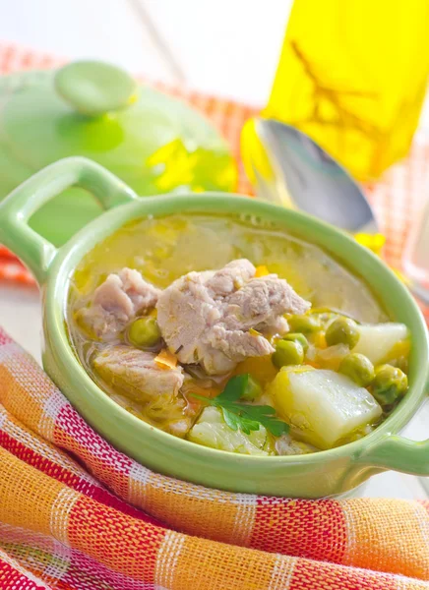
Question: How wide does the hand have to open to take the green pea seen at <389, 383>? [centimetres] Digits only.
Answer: 0.9

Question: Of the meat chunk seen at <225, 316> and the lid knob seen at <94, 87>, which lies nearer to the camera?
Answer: meat chunk

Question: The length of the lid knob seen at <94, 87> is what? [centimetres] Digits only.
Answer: 2.8

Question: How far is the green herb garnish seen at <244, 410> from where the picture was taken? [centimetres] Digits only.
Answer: 32.0

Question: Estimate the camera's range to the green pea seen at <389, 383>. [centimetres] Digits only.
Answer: 32.7

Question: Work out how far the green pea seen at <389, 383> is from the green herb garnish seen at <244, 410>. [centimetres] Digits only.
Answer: 3.9

